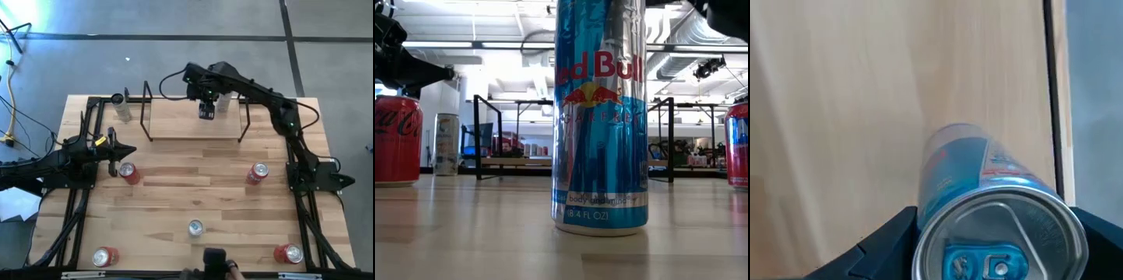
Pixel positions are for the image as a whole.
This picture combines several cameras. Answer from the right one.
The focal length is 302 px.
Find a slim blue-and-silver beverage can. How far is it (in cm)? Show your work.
Position in the image: (994, 251)
Edge pixels: (917, 224), (1085, 240)
Span in the image = √((1085 − 917)² + (240 − 224)²) = 169 px
True span ≈ 4.6 cm
Distance = focal length × true span / span in the image = 302 × 4.6 / 169 = 8.2 cm
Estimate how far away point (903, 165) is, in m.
0.221
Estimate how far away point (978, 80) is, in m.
0.222
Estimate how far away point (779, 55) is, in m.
0.186
